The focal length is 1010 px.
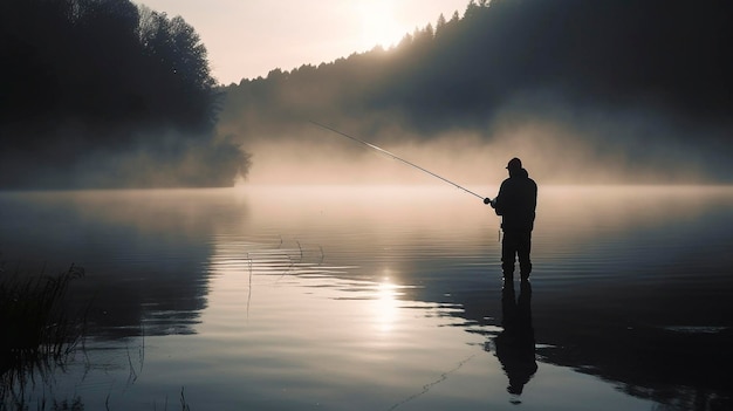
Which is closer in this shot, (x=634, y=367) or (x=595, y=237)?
(x=634, y=367)

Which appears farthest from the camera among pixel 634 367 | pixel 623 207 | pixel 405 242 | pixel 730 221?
pixel 623 207

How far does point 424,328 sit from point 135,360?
4.36 m

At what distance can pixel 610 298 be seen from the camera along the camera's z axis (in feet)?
59.6

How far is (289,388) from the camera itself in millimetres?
10602

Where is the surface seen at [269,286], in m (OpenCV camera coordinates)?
(-1.92, 1.61, 20.12)

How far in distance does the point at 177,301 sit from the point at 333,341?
17.6 feet

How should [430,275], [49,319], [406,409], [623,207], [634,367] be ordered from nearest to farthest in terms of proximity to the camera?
1. [406,409]
2. [634,367]
3. [49,319]
4. [430,275]
5. [623,207]

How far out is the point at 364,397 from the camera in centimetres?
1014

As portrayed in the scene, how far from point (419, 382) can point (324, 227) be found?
3276 cm

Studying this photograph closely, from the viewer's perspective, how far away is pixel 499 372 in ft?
37.0

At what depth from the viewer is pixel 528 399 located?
9.97 meters

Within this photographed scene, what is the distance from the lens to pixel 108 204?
249 ft

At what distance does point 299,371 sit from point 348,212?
51.1m

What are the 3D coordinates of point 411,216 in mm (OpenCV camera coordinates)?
(2529, 591, 56688)

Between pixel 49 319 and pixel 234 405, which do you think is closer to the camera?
pixel 234 405

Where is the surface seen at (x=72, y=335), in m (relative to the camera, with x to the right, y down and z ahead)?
(-4.02, 1.77, 13.79)

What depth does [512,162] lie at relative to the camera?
2053cm

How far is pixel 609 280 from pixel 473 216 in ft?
117

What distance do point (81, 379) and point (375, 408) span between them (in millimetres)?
3468

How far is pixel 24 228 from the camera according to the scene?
41688 millimetres

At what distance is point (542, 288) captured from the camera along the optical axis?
19.8 meters

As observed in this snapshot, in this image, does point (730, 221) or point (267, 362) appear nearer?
point (267, 362)
